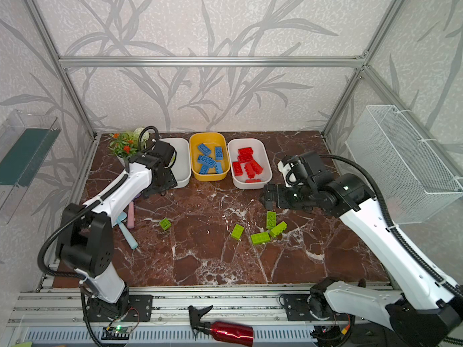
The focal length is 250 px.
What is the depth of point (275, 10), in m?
0.84
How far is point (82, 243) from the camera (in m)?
0.48
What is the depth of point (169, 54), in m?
0.96
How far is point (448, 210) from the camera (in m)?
0.67
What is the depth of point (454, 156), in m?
0.65
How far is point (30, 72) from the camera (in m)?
0.84
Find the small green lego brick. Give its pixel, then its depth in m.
(238, 230), 0.899 m
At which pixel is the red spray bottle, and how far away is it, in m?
(217, 330), 0.681 m
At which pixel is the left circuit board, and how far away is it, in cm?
(121, 331), 71.3 cm
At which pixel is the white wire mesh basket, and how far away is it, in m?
(427, 191), 0.598 m
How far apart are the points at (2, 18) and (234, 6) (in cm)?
71.0
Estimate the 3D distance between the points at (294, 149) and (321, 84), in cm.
31.1
